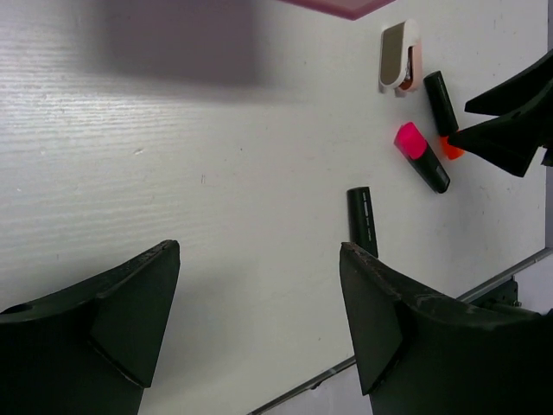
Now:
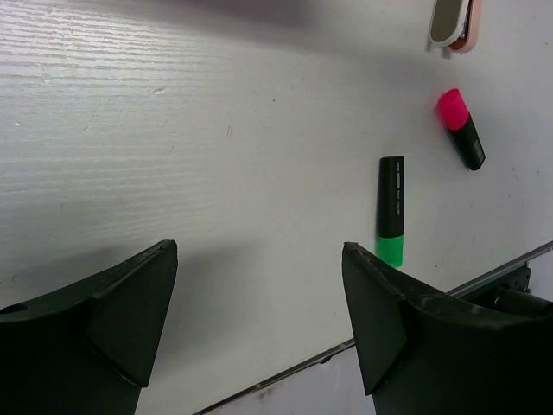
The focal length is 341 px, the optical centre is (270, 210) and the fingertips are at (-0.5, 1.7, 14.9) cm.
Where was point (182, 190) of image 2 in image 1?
[165, 234]
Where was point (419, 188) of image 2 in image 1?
[389, 214]
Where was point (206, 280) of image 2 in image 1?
[197, 310]
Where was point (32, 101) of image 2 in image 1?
[31, 170]
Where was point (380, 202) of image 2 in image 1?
[352, 229]
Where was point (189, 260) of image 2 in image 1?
[179, 293]
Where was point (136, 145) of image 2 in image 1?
[120, 198]
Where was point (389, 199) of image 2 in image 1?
[359, 226]
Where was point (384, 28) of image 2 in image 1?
[337, 78]
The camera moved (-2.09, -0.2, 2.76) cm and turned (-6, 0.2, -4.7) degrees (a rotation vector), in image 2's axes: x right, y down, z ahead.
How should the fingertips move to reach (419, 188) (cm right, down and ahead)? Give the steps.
Match in image 1: (389, 214)
Lens distortion: small
Without the rotation = (389, 214) rotated by (6, -0.2, 4.7) degrees = (389, 188)
Disparity in x = 389 - 419 = -30 px
Pixels from centre = 389 - 270 = 119 px
Depth = (focal length · move right - pixels from centre · move ahead) / disparity = (341 · (-2.09) - 119 · 2.76) / (-30) = (-712.69 - 328.44) / (-30) = -1041.13 / (-30) = 34.7 cm
Right of the camera ≈ 15.4 cm
Down from the camera ≈ -2.2 cm
From the fingertips = (right, down, depth) - fingertips = (15.4, -2.2, 34.7) - (-0.5, 1.7, 14.9) = (15.9, -3.9, 19.8) cm
If I closed now, would that point be between the fingertips? no
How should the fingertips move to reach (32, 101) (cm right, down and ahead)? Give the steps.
Match in image 1: (31, 170)
Lens distortion: small
Without the rotation = (31, 170) rotated by (6, -0.2, 4.7) degrees = (30, 113)
Disparity in y = 113 - 101 = 12 px
Pixels from centre = 113 - 210 = -97 px
Depth = (focal length · move down - pixels from centre · move ahead) / disparity = (341 · (-0.2) - (-97) · 2.76) / 12 = (-68.2 - (-267.72)) / 12 = 199.52 / 12 = 16.6 cm
Right of the camera ≈ -11.7 cm
Down from the camera ≈ -5.4 cm
From the fingertips = (right, down, depth) - fingertips = (-11.7, -5.4, 16.6) - (-0.5, 1.7, 14.9) = (-11.2, -7.1, 1.7) cm
If I closed now, would that point be between the fingertips? no
